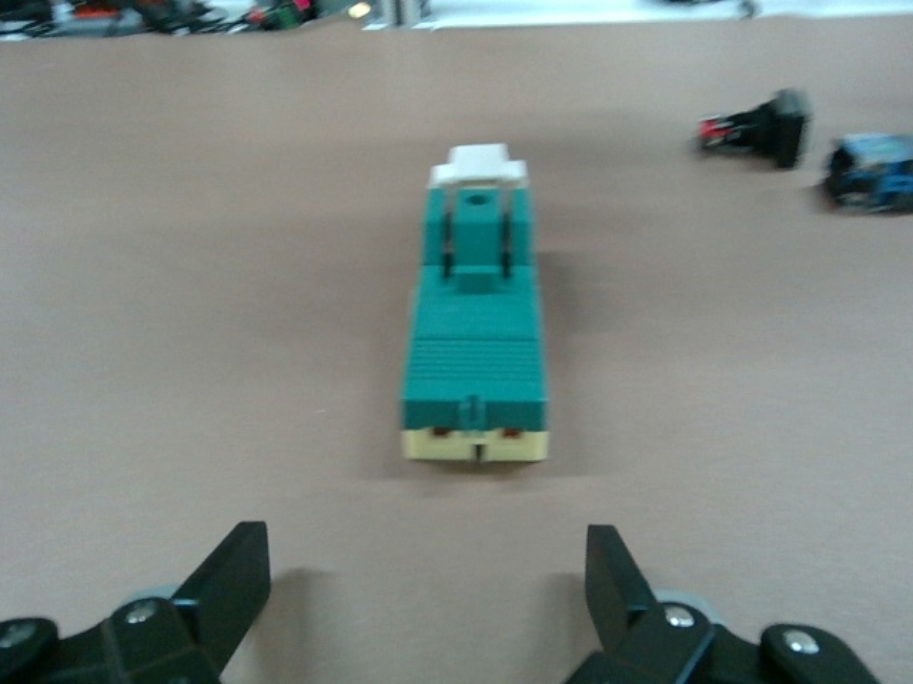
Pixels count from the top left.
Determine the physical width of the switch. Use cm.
4.4 cm.
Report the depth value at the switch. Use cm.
18.0 cm.
